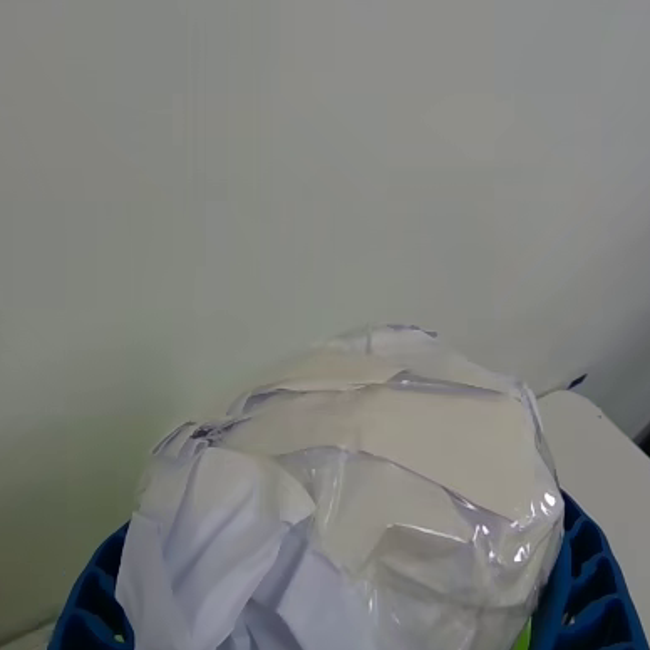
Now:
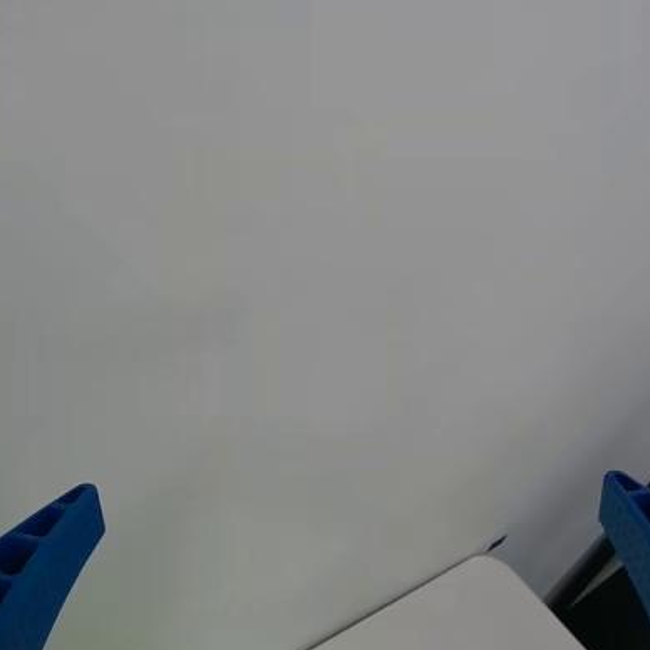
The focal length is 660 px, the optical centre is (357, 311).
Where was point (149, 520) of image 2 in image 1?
[271, 282]
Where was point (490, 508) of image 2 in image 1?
[577, 335]
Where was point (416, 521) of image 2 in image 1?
[507, 336]
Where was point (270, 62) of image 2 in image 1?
out of view
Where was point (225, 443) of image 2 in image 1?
[340, 206]
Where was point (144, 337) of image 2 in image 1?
[272, 66]
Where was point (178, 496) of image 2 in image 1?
[297, 261]
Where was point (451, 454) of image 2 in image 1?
[546, 263]
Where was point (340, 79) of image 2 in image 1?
out of view
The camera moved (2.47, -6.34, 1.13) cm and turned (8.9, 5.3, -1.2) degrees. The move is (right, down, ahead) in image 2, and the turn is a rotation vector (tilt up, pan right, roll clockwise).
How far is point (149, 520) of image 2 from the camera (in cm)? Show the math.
Match in image 1: (271, 282)
Lens distortion: small
With the camera's turn undone = (271, 282) rotated by (-8.9, -5.3, 1.2) degrees = (207, 383)
Parallax in y = 383 − 520 = -137 px
Pixels from centre = 383 − 311 = 72 px
Depth = (focal length × move down − pixels from centre × move ahead) / parallax = (660 × (-6.34) − 72 × 1.13) / (-137) = (-4184.4 − 81.36) / (-137) = -4265.76 / (-137) = 31.1 cm
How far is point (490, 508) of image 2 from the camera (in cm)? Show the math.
Match in image 1: (577, 335)
Lens distortion: small
With the camera's turn undone = (577, 335) rotated by (-8.9, -5.3, 1.2) degrees = (513, 441)
Parallax in y = 441 − 508 = -67 px
Pixels from centre = 441 − 311 = 130 px
Depth = (focal length × move down − pixels from centre × move ahead) / parallax = (660 × (-6.34) − 130 × 1.13) / (-67) = (-4184.4 − 146.9) / (-67) = -4331.3 / (-67) = 64.6 cm
